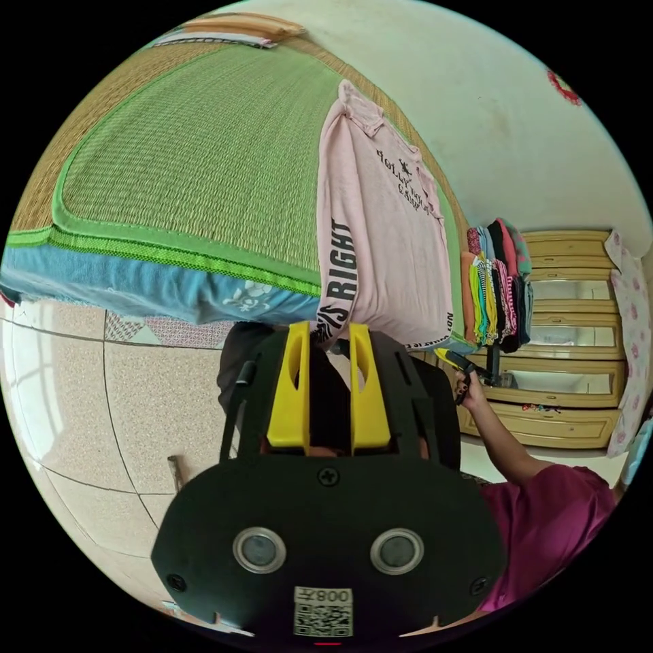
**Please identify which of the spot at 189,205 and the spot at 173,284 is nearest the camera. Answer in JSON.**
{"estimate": "spot at 189,205"}

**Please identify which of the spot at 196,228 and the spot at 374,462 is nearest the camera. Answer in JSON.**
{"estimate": "spot at 374,462"}

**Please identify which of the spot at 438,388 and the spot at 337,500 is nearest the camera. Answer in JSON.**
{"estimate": "spot at 337,500"}

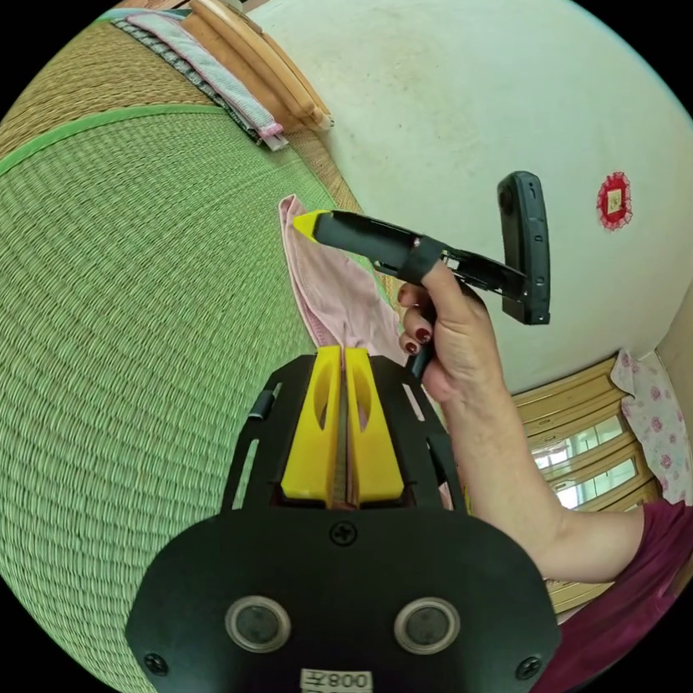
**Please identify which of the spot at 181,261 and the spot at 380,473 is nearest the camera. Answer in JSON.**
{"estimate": "spot at 380,473"}

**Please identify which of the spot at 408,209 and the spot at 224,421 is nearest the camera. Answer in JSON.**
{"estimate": "spot at 224,421"}

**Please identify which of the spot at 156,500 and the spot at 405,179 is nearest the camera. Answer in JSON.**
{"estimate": "spot at 156,500"}

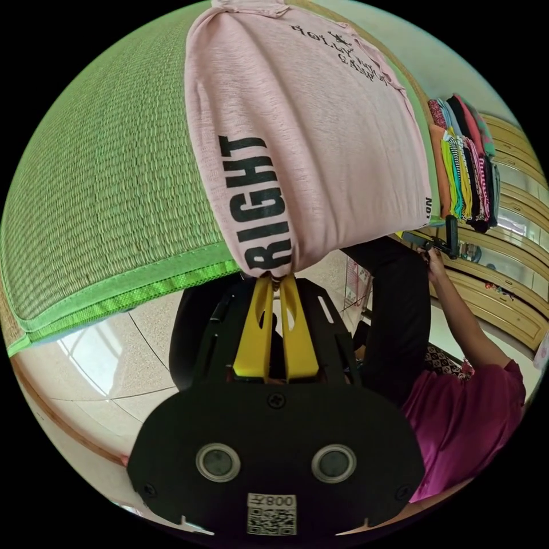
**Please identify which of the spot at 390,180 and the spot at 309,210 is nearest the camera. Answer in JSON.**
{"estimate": "spot at 309,210"}

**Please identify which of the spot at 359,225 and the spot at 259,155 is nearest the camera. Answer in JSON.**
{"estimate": "spot at 259,155"}

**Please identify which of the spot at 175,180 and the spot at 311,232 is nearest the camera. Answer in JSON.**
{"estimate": "spot at 175,180"}

